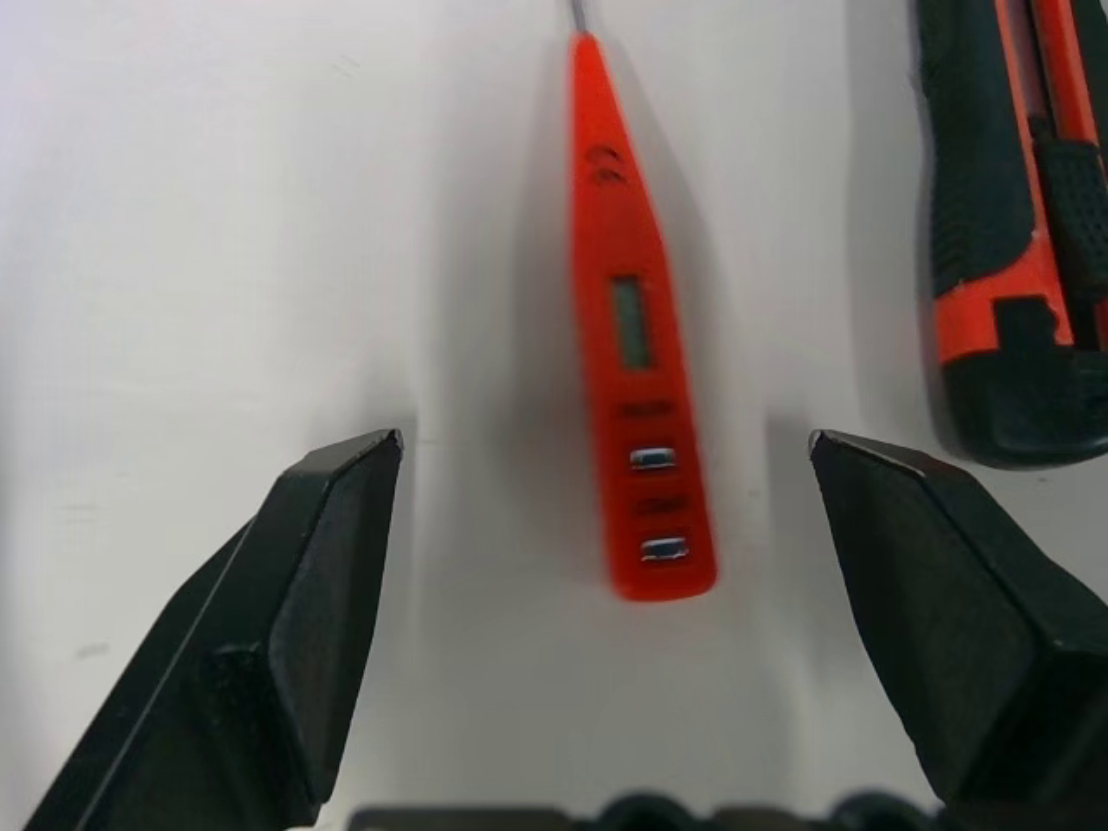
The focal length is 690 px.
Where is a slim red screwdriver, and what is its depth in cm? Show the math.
Location: (637, 399)
Edge pixels: (576, 317), (675, 302)
Apparent span = sqrt((675 - 576)^2 + (317 - 302)^2) = 100 px
True span ≈ 1.5 cm
Depth = focal length * true span / apparent span = 690 * 1.5 / 100 = 10.3 cm
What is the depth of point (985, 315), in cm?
10.6
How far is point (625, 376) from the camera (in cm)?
10.1
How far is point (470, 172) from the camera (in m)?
0.113
